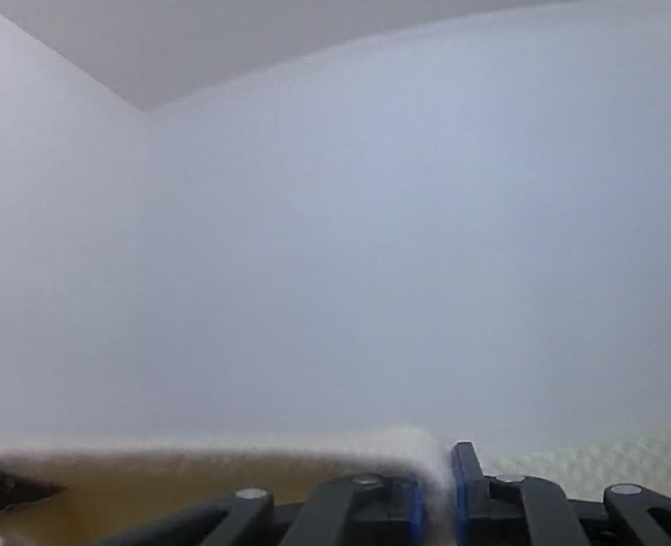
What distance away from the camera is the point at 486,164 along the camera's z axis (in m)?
1.547

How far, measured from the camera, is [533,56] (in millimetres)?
1560

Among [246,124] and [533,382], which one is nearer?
[533,382]

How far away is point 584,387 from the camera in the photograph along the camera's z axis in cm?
130.3

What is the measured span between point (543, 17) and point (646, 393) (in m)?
1.271

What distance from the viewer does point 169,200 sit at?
6.588 ft

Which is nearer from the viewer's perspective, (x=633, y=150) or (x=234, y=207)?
(x=633, y=150)

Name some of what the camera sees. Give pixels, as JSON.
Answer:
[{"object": "garment", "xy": [194, 478]}]

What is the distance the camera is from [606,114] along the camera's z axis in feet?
4.687

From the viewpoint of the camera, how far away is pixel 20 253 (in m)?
1.492

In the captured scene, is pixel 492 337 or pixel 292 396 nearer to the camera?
pixel 492 337

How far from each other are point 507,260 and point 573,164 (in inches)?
13.98

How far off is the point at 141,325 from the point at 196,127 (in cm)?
79.0

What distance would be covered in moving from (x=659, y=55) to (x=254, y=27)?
1355 millimetres

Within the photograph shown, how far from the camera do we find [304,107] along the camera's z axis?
72.77 inches

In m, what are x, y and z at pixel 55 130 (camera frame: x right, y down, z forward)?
(-1.011, -0.515, 1.663)

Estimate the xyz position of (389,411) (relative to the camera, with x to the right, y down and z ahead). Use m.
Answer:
(0.154, 0.404, 1.515)

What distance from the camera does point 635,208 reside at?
1344 mm
